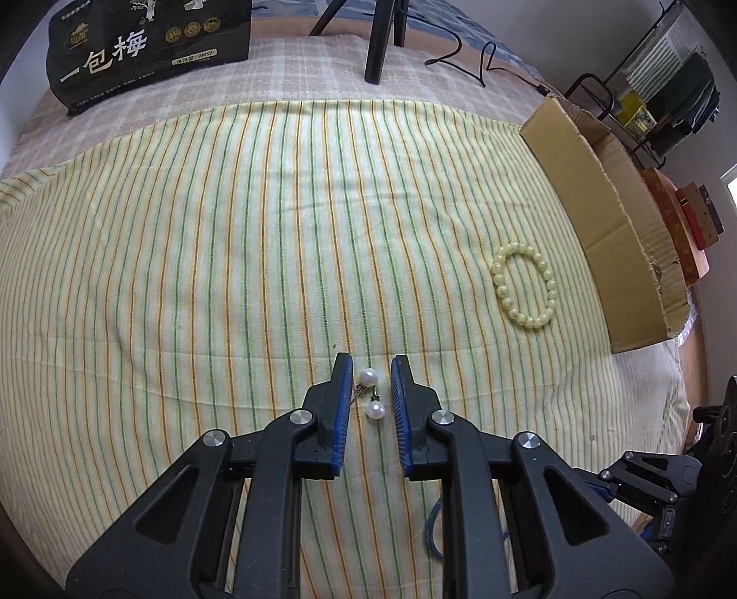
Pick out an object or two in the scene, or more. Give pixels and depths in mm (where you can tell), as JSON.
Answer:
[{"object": "cardboard box", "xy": [599, 221], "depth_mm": 179}, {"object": "pale yellow bead bracelet", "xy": [496, 278]}, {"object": "black packet", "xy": [147, 46]}, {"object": "tripod", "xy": [378, 41]}]

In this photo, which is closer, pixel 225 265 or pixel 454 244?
pixel 225 265

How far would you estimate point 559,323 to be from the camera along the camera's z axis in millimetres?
169

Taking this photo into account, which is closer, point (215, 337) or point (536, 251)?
point (215, 337)

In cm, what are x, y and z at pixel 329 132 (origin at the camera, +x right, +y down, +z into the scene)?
(-2.8, -10.9, 17.3)

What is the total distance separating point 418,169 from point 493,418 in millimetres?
164

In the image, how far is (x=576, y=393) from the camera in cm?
15.7

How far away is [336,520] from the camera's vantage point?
10.1 cm

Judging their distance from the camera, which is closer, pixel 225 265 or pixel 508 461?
pixel 508 461

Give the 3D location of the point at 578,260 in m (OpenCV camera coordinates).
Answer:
(0.182, -0.026, 0.198)

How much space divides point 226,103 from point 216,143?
0.051m

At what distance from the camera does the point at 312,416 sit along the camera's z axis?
78mm

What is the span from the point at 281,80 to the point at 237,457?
264 millimetres

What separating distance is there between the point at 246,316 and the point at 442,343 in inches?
3.86

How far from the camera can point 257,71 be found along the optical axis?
0.617ft

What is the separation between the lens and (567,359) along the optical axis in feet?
0.529

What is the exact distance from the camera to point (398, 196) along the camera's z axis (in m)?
0.167

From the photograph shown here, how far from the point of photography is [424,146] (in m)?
0.190
